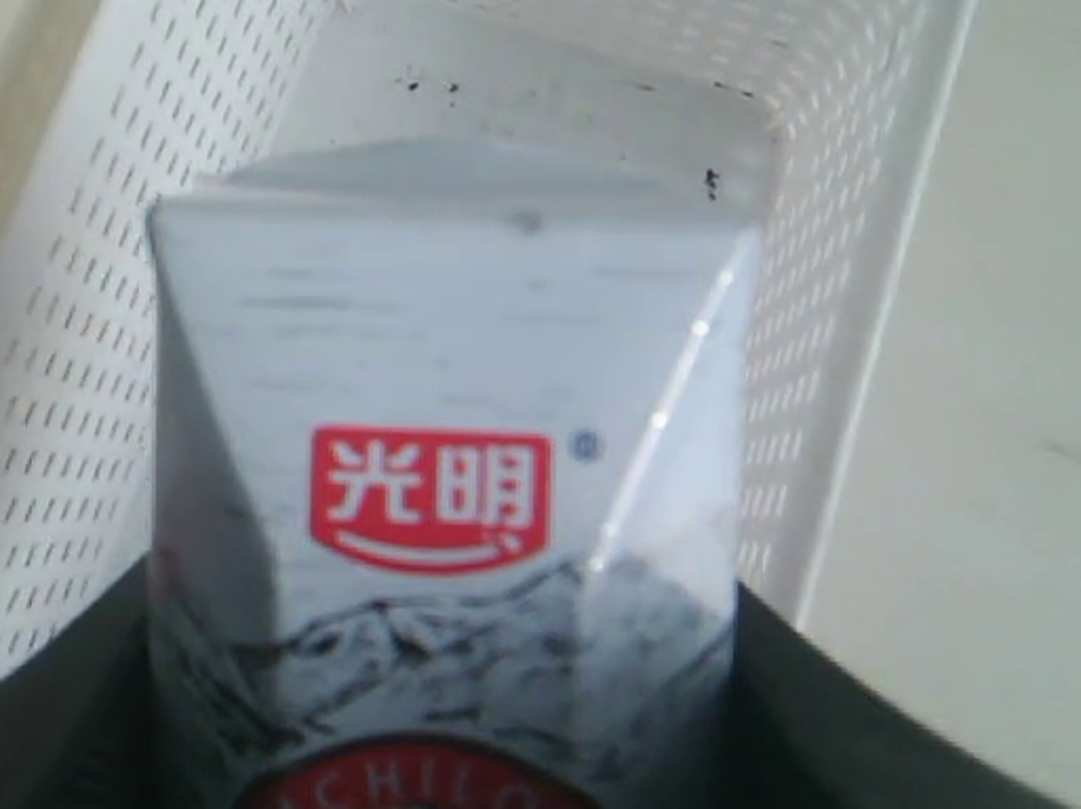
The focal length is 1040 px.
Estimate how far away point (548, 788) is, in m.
0.070
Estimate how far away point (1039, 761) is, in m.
0.233
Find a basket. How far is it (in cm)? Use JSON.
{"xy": [382, 87], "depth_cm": 27.4}
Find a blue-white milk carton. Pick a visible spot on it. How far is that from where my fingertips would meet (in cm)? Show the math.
Where the fingertips would meet: at (435, 612), depth: about 12.0 cm
Blue-white milk carton: at (447, 550), depth: about 7.5 cm
Ahead = object depth - fingertip depth = 7.5 - 12.0 = -4.5 cm
Right of the fingertips: about 0.0 cm
Down from the fingertips: about -1.7 cm
Distance = sqrt(ahead^2 + right^2 + down^2) = sqrt((-4.5)^2 + 0.0^2 + (-1.7)^2) = 4.8 cm
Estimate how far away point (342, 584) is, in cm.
7.5
